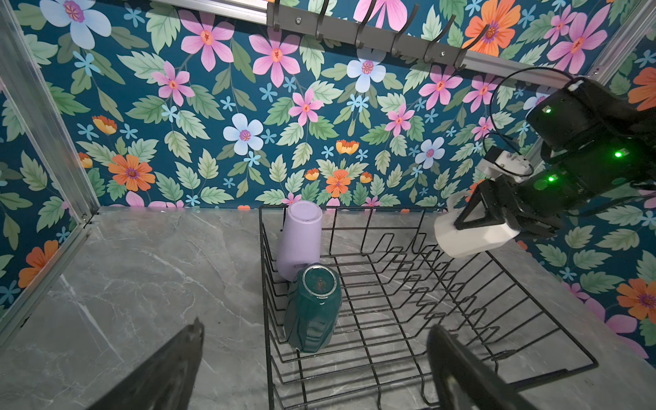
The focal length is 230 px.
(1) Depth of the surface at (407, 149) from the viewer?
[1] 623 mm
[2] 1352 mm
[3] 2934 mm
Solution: 1
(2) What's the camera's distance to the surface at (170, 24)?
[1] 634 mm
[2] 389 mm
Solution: 2
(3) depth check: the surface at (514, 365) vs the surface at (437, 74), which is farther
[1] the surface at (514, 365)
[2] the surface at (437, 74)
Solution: 2
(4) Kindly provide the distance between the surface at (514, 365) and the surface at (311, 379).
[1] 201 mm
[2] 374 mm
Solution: 2
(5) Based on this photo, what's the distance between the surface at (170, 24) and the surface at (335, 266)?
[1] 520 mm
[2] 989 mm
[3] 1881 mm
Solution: 1
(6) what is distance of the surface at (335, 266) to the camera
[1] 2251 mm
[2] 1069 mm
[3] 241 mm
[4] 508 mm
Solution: 4
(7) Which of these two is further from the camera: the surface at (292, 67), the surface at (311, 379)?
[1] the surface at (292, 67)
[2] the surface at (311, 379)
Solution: 1
